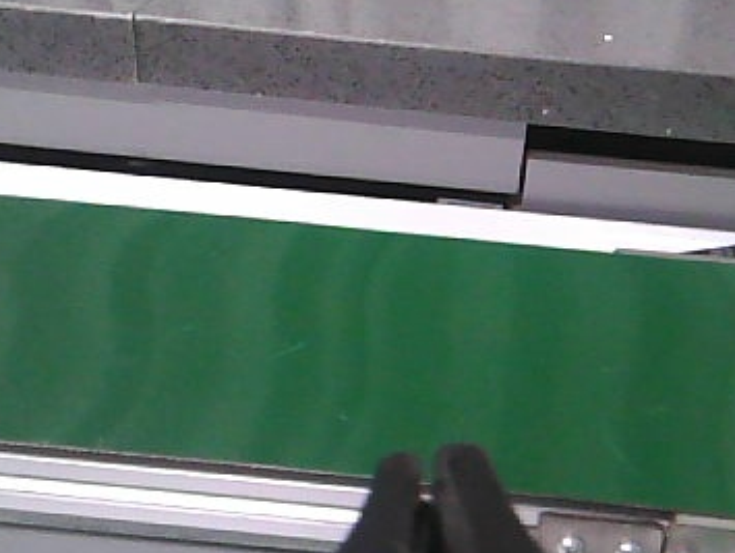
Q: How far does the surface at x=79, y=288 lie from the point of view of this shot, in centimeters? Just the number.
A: 36.4
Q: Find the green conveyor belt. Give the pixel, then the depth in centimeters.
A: x=284, y=317, 35.2 centimetres
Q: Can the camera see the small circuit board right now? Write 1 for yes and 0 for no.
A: 0
